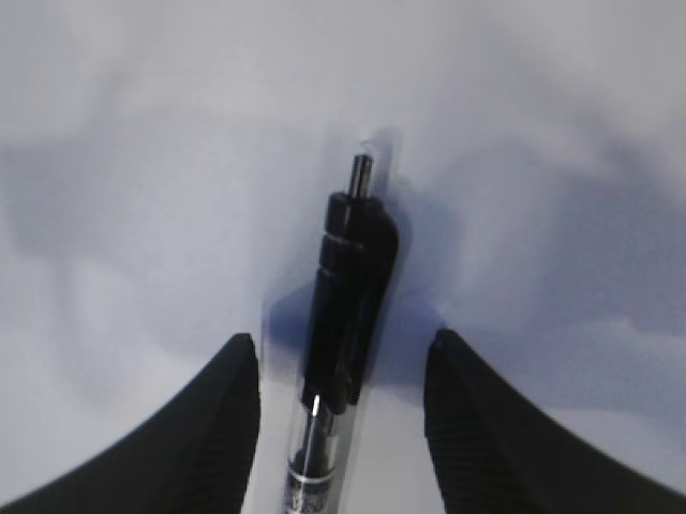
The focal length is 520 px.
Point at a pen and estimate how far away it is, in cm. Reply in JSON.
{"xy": [358, 252], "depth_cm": 10.7}
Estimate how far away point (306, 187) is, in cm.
11.4
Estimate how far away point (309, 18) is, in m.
0.104
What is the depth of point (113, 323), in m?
0.133
